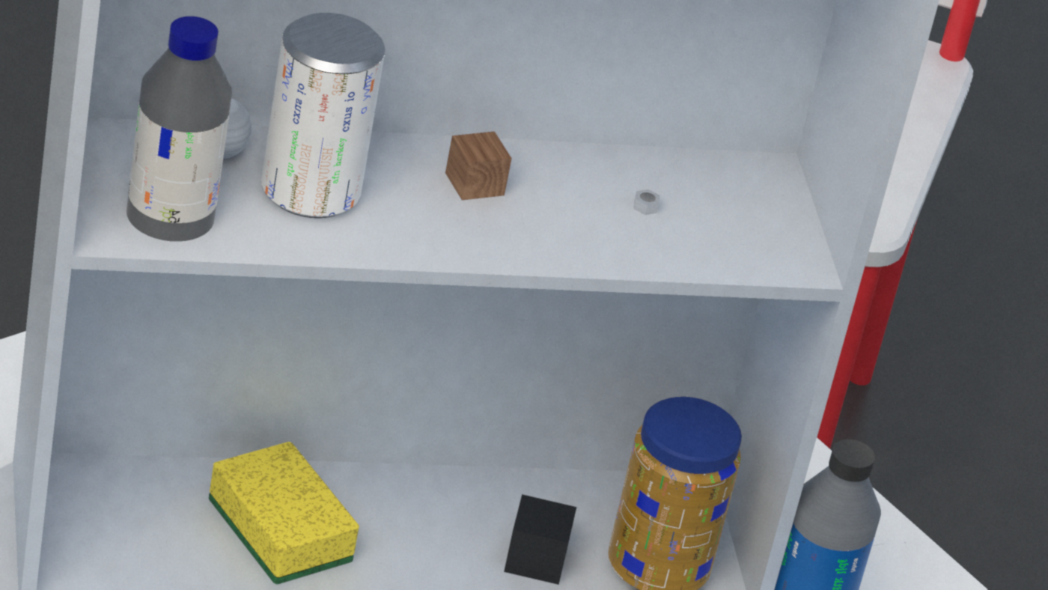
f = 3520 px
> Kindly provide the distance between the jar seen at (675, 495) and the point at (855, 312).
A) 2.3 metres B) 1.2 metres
B)
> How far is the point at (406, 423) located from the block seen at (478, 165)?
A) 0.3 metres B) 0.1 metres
A)
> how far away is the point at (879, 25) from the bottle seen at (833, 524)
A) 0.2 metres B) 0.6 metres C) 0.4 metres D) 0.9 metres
C)
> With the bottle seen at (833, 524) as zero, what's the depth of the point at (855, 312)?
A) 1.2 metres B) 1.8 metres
A)
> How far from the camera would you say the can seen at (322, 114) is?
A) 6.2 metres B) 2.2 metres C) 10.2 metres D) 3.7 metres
B)
